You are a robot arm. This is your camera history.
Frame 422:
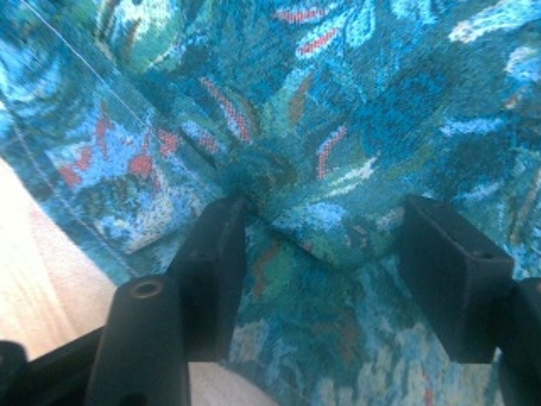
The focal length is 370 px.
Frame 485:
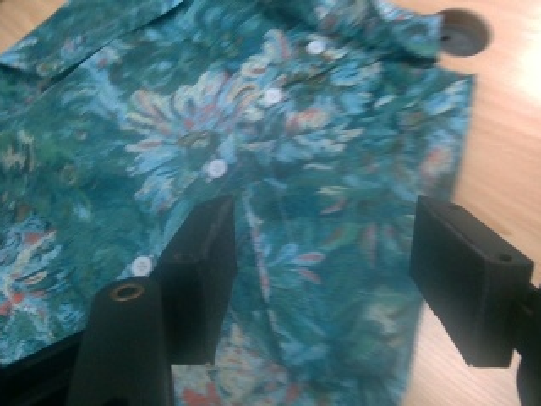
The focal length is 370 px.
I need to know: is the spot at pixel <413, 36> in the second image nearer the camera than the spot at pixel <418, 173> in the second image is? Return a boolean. false
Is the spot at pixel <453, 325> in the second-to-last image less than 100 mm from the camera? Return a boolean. true
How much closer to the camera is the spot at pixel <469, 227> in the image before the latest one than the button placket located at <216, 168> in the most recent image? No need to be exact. 179 mm
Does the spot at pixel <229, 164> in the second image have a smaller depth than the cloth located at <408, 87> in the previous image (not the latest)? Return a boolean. false
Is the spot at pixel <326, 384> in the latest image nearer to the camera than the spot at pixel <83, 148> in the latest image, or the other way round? the spot at pixel <326, 384> in the latest image
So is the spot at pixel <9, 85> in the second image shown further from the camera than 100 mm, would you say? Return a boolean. true
